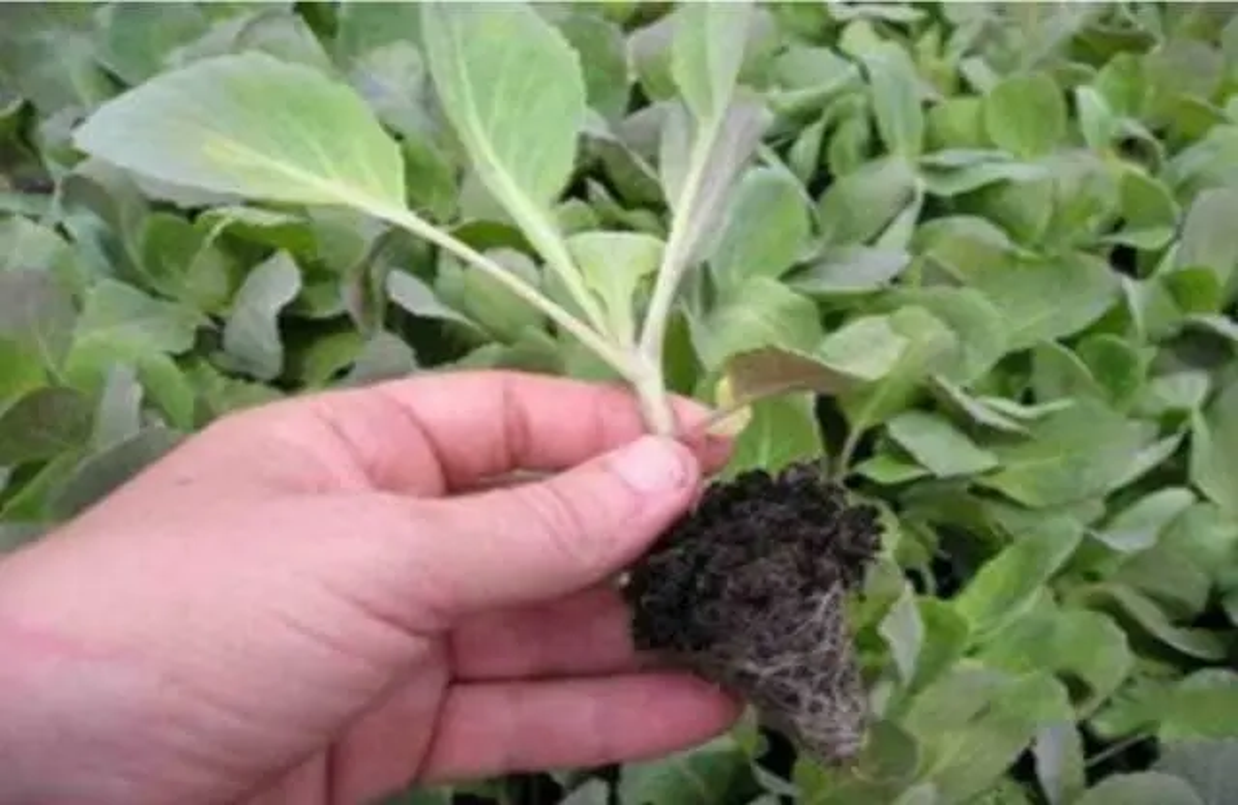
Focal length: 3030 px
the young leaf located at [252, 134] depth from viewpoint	0.609 m.
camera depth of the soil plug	0.575 m.
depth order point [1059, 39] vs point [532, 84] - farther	Point [1059, 39].
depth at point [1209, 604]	0.688 m.
